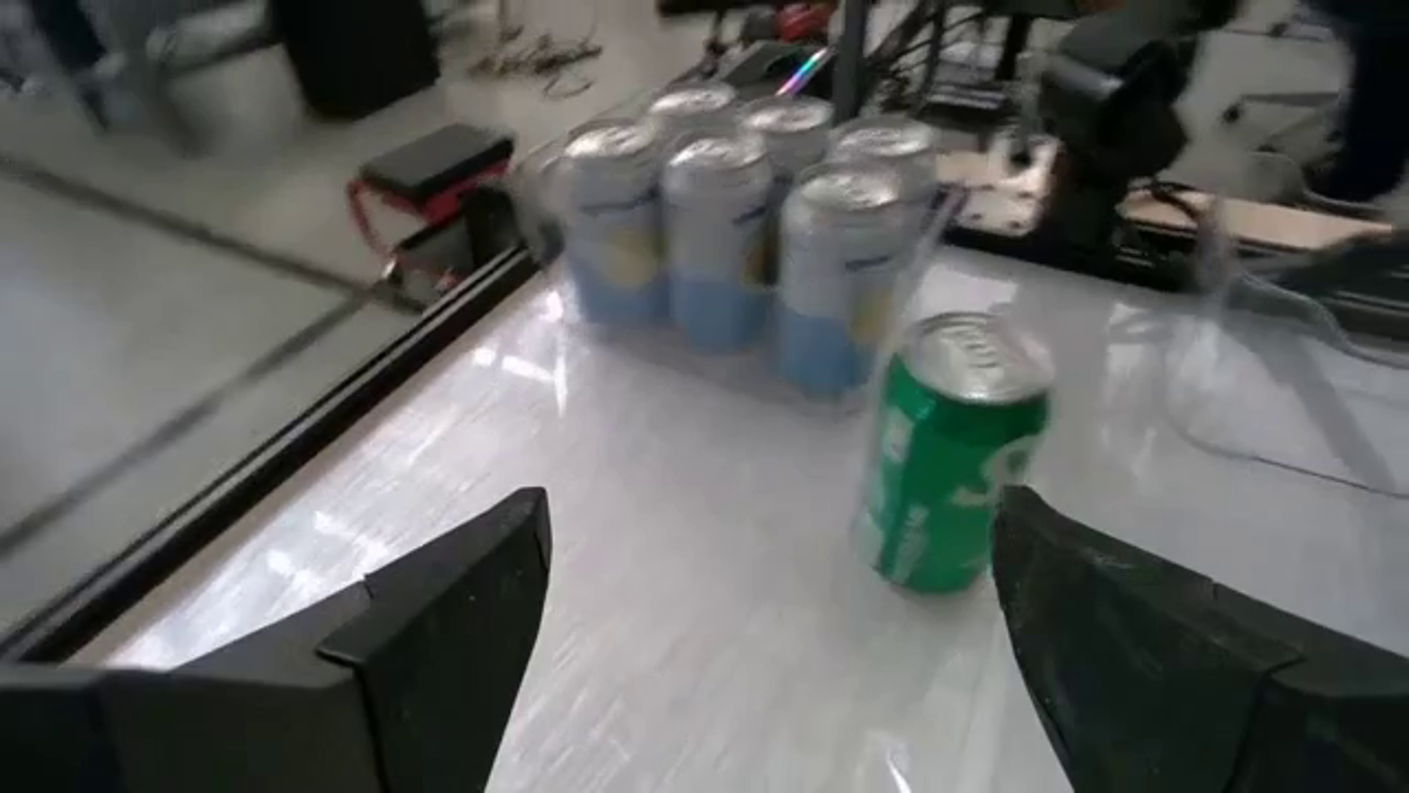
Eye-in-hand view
### How far off is the silver-topped can seen at <608, 164> from whoever took this picture?
About 411 millimeters.

### How long is the silver-topped can seen at <608, 164>?
About 126 millimeters.

### the green can seen at <965, 404>, width
About 58 millimeters.

### To pick up the silver-topped can seen at <608, 164>, how wide is it across?
About 61 millimeters.

### Can you estimate how far the silver-topped can seen at <608, 164> is from the green can seen at <965, 404>?
About 256 millimeters.

### Compute the depth of the green can seen at <965, 404> in camera coordinates.
About 259 millimeters.

